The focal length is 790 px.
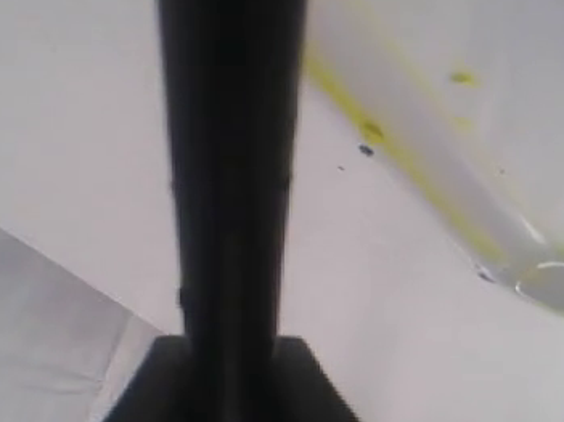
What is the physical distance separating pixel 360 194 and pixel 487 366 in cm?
14.4

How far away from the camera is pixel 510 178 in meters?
0.190

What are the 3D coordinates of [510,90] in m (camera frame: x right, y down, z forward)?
(0.044, -0.024, 0.158)

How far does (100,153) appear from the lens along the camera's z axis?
0.983ft

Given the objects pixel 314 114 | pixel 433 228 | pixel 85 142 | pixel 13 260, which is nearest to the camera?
pixel 314 114

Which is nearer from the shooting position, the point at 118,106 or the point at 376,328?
the point at 118,106

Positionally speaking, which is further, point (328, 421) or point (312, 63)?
point (312, 63)

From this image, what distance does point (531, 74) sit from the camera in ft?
0.495

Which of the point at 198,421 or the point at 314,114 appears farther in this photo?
the point at 314,114

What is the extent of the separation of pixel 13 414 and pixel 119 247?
0.801 feet

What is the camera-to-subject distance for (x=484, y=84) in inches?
6.26

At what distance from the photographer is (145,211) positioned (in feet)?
1.145

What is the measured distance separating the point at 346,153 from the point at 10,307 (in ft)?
1.470

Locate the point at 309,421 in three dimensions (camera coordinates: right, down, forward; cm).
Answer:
(0.3, 2.4, 9.2)

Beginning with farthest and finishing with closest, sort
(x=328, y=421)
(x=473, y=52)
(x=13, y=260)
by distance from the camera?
(x=13, y=260) → (x=473, y=52) → (x=328, y=421)

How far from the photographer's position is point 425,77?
16.4cm

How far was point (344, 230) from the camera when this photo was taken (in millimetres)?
267

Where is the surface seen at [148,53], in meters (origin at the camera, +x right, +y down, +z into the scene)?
(-0.035, -0.042, 0.206)

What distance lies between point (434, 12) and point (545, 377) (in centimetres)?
22.2

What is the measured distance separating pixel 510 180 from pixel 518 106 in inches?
1.28

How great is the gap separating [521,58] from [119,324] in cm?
58.4

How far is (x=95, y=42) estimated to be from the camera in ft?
0.697

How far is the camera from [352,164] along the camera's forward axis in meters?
0.218
